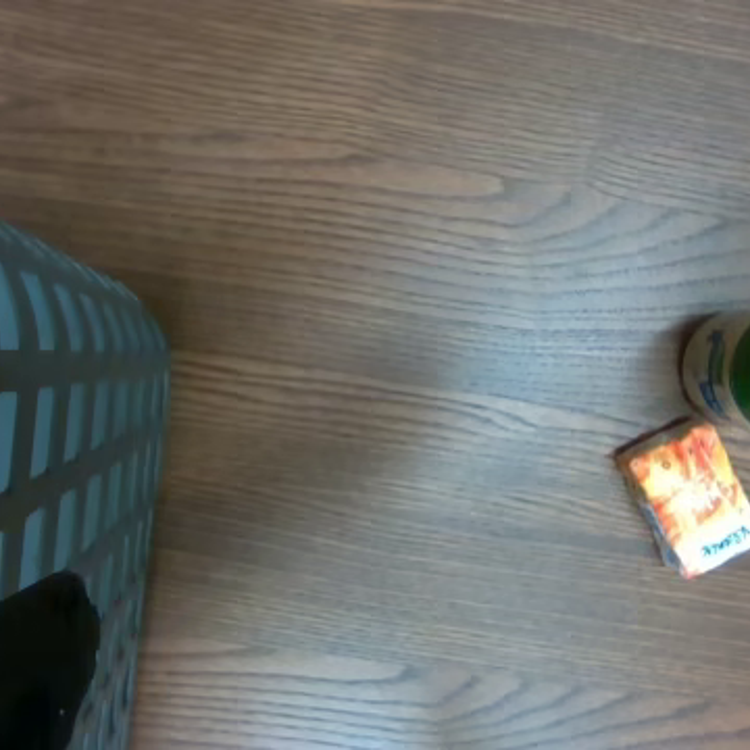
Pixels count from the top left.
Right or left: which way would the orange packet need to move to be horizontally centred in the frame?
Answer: left
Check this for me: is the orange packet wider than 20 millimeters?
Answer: Yes.
